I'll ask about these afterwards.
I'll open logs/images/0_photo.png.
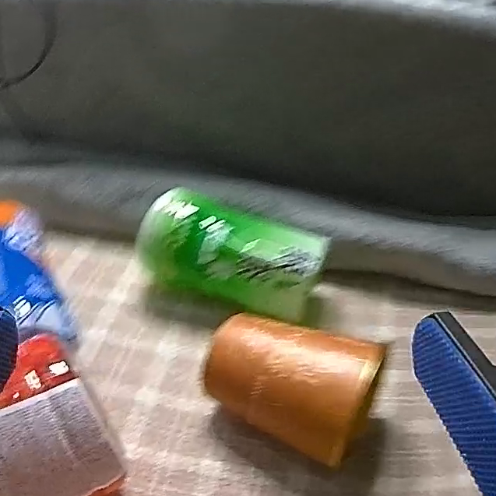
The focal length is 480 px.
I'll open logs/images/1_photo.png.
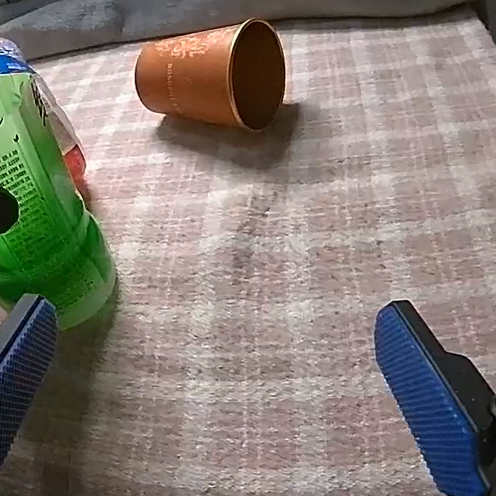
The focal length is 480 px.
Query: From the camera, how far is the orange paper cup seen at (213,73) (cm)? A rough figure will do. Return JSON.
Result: {"value_cm": 28}
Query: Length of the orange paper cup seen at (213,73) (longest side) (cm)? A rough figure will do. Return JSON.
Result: {"value_cm": 10}
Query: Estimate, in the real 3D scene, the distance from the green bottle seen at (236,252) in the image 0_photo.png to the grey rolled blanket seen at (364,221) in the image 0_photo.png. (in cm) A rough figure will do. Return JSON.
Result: {"value_cm": 11}
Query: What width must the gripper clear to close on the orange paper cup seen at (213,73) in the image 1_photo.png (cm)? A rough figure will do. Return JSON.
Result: {"value_cm": 6}
